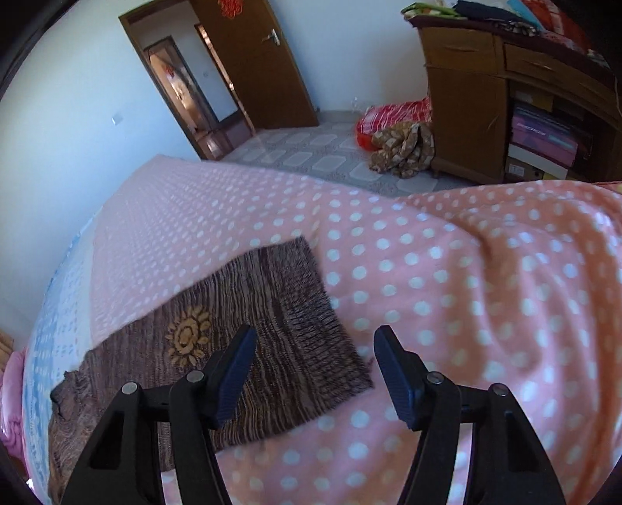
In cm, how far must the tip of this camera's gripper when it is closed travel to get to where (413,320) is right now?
6.2

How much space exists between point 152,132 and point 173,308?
2.17m

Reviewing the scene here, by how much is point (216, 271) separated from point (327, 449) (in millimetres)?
182

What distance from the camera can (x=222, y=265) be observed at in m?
0.22

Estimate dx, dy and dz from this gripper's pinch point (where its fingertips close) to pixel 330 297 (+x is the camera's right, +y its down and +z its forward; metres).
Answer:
(0.010, -0.016, 0.034)

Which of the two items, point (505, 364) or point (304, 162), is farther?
point (304, 162)

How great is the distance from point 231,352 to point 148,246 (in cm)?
33.9

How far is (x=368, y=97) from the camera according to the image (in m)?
1.40

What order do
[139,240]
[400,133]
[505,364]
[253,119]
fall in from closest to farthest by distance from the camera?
[505,364]
[139,240]
[400,133]
[253,119]

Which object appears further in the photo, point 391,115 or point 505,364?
point 391,115

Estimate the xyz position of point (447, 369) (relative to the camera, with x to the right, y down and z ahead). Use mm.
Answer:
(73, 56, 107)

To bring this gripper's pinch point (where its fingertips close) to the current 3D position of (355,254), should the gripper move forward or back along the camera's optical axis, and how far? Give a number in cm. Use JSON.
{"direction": "forward", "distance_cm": 5.1}

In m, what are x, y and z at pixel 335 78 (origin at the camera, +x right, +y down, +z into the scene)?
(0.164, -1.449, 1.398)

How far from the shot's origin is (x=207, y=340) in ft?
0.57

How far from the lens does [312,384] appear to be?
13.2cm

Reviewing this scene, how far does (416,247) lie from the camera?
168 millimetres

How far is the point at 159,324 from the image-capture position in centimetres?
20.4

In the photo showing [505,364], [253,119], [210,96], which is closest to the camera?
[505,364]

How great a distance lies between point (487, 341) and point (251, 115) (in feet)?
9.28

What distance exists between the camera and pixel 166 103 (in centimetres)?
143.8

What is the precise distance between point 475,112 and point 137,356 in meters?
1.14

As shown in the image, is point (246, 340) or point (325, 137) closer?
point (246, 340)

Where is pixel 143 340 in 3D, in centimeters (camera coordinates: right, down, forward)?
(-18.2, 7.8, 19.9)

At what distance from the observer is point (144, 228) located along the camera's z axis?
37.7 centimetres

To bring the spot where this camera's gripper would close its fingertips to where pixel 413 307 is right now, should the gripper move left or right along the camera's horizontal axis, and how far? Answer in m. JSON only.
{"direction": "right", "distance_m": 0.063}

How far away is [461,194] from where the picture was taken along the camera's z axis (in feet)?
0.83

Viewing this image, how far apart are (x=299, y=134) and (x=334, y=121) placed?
32.9cm
